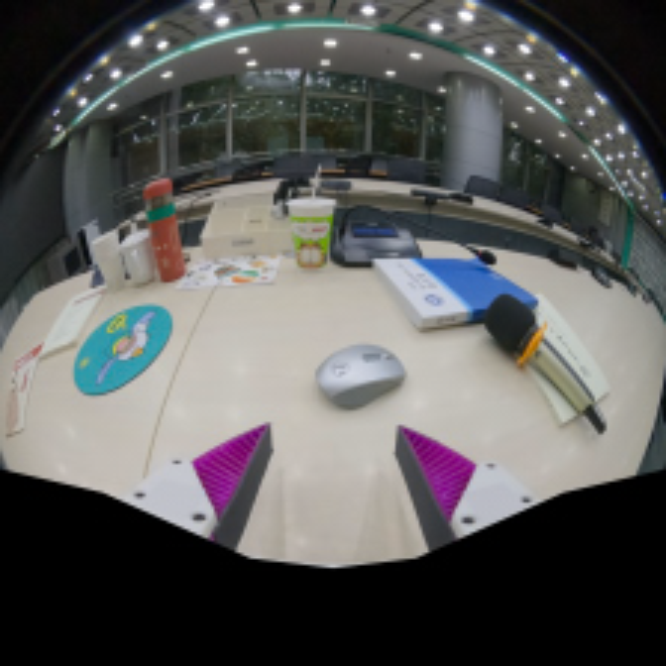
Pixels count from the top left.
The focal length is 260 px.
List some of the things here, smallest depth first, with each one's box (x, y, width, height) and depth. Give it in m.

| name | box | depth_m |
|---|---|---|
| silver computer mouse | [315, 345, 92, 65] | 0.251 |
| black microphone | [485, 294, 122, 140] | 0.294 |
| red bottle | [143, 178, 41, 104] | 0.362 |
| blue and white box | [375, 259, 163, 71] | 0.400 |
| white mug | [119, 232, 36, 53] | 0.411 |
| green and white cup | [288, 196, 48, 75] | 0.416 |
| black microphone | [464, 244, 33, 21] | 0.489 |
| white paper | [214, 256, 65, 29] | 0.506 |
| sticker sheet | [175, 256, 104, 32] | 0.508 |
| beige cardboard box | [202, 202, 92, 57] | 0.549 |

